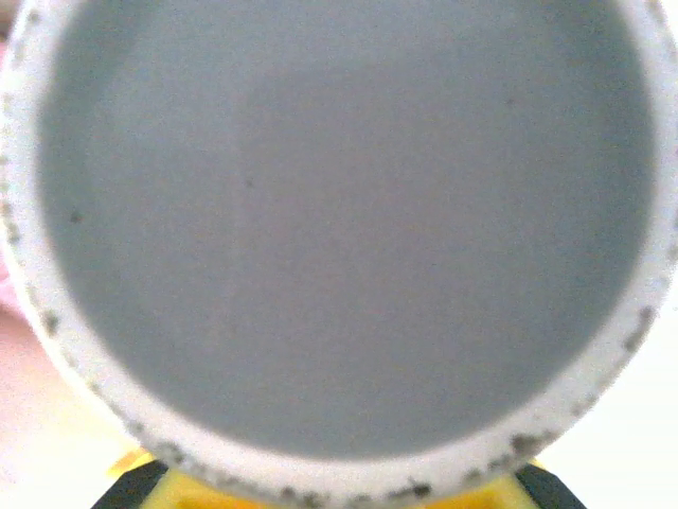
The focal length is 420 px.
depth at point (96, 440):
0.200 m
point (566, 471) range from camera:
0.188 m
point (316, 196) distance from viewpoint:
0.061 m
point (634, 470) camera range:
0.185 m
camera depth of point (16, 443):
0.204 m
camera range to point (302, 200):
0.060 m
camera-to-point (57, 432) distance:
0.202 m
